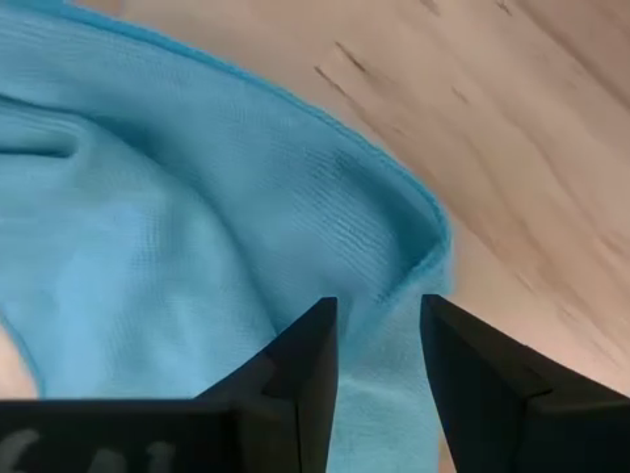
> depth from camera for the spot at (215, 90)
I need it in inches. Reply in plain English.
Depth: 5.3 in.
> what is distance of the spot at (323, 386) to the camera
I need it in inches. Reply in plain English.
The depth is 3.0 in.
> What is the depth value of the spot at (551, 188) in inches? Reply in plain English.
Looks like 4.9 in.
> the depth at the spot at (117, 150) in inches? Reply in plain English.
About 5.8 in.
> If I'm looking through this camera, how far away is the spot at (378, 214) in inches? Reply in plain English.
It's roughly 5.3 in from the lens.
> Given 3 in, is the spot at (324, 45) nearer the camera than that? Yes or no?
No
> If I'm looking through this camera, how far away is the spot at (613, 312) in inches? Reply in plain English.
Close to 4.9 in.
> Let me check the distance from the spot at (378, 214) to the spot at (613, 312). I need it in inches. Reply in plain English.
Around 3.1 in.
